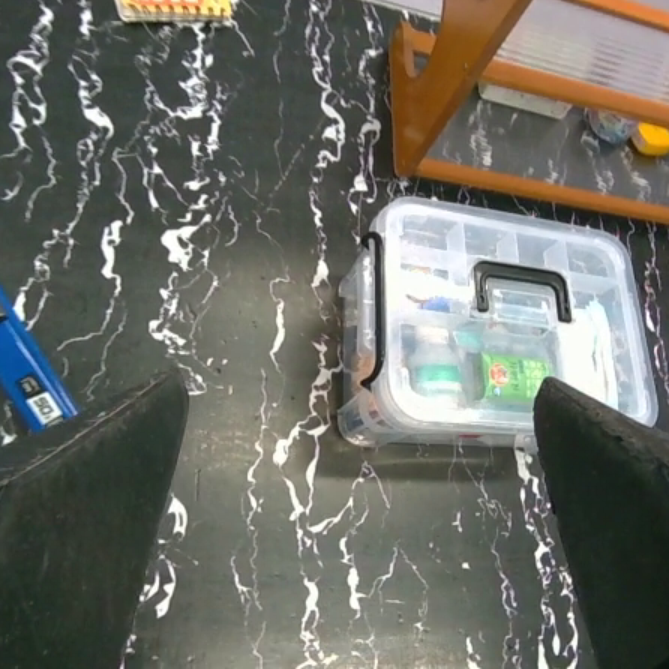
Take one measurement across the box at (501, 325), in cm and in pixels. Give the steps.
Actual size: about 24.3 cm
Edge pixels: (344, 320), (642, 330)
Size in the image = sqrt((642 - 344)^2 + (330 - 320)^2) = 298 px
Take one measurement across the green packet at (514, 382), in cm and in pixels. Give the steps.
Actual size: about 3.2 cm
Edge pixels: (513, 402), (517, 357)
Size in the image = sqrt((517 - 513)^2 + (402 - 357)^2) = 45 px
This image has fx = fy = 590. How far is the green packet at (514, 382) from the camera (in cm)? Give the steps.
Depth = focal length * actual size / size in the image = 590 * 3.2 / 45 = 42.0 cm
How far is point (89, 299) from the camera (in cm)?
45.7
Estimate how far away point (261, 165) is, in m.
0.550
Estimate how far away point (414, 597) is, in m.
0.457
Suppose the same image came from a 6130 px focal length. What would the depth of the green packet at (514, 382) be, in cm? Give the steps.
Depth = focal length * actual size / size in the image = 6130 * 3.2 / 45 = 435.9 cm
